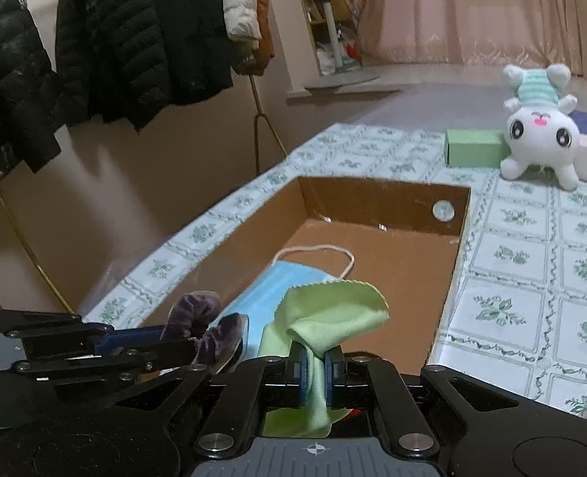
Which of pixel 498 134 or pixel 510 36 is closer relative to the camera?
pixel 498 134

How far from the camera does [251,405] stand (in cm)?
7.3

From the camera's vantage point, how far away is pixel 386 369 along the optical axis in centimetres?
9.2

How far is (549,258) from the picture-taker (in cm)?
28.8

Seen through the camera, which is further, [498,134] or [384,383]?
[498,134]

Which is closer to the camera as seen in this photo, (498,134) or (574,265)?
(574,265)

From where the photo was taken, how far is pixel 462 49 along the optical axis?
1.615 metres

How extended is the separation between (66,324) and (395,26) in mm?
2291

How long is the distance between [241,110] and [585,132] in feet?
4.839

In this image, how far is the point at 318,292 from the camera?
0.472 feet

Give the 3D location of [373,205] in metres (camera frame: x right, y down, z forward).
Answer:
(0.093, -0.039, 0.391)

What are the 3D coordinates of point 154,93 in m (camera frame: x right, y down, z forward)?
(-0.374, -0.391, 0.798)

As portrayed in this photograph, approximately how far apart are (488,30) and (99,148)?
2083mm

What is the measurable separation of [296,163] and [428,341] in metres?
0.452

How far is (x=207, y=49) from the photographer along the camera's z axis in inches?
33.59

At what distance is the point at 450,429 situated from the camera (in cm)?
6.5

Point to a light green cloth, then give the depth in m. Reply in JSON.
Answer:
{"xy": [335, 312], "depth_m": 0.138}

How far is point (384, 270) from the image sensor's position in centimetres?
33.7
